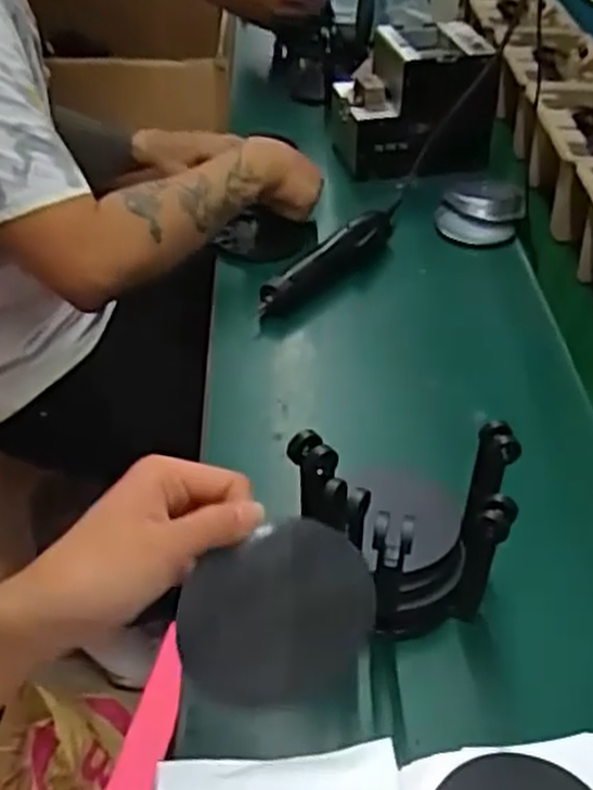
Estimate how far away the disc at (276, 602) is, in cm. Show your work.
Edges: (177, 612), (376, 612)
True size parallel to the image plane ≈ 9.5 cm
Size in pixels = 376 - 177 = 199 px
Focal length ≈ 820 px
Distance = focal length * true size / size in pixels = 820 * 9.5 / 199 = 39.1 cm
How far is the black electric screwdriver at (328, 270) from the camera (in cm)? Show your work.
Edges: (258, 316), (395, 215)
True size parallel to the image plane ≈ 18.1 cm
Size in pixels = sqrt((395 - 258)^2 + (316 - 215)^2) = 170 px
Distance = focal length * true size / size in pixels = 820 * 18.1 / 170 = 87.3 cm
